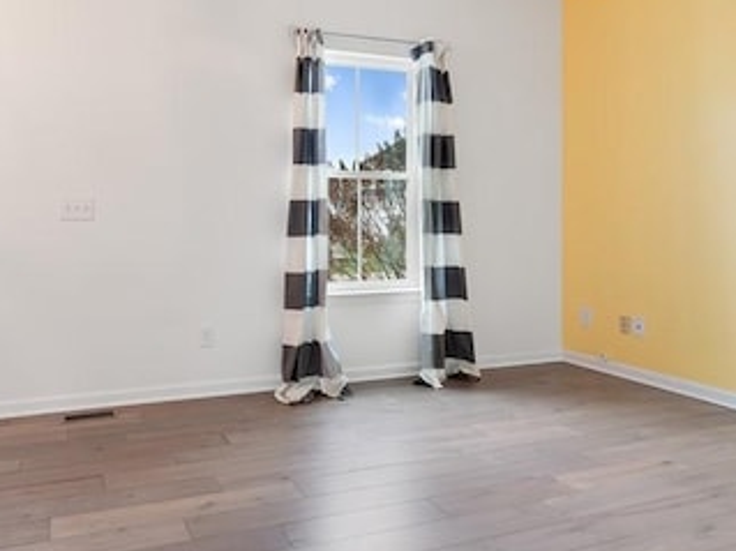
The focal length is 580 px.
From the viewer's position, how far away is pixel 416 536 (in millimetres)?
2126

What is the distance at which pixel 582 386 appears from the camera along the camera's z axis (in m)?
4.10

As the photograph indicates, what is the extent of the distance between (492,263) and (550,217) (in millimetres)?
620

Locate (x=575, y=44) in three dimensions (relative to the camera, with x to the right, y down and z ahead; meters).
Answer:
(1.49, -1.74, 4.45)

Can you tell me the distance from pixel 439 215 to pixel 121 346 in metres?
2.18

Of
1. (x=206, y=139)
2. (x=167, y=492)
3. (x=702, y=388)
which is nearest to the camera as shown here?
(x=167, y=492)

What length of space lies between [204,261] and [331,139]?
121 cm

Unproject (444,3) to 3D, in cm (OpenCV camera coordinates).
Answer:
(50, -192, 401)

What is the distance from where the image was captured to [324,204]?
356cm

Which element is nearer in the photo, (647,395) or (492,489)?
(492,489)

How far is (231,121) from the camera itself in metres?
3.36

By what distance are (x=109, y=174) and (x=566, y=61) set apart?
11.3ft

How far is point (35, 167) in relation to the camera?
9.39 ft

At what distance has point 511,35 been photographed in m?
4.30

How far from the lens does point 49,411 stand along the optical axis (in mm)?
3017

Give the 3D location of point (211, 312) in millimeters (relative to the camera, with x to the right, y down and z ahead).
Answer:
(-970, 212, 3426)

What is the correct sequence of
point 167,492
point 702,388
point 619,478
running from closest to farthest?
1. point 167,492
2. point 619,478
3. point 702,388

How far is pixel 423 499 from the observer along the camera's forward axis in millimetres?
2392

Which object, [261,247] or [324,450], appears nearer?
[324,450]

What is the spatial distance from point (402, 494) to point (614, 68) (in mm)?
3300

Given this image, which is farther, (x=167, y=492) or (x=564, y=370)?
(x=564, y=370)

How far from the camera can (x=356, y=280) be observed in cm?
402

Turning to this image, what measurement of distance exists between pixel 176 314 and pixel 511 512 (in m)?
2.02
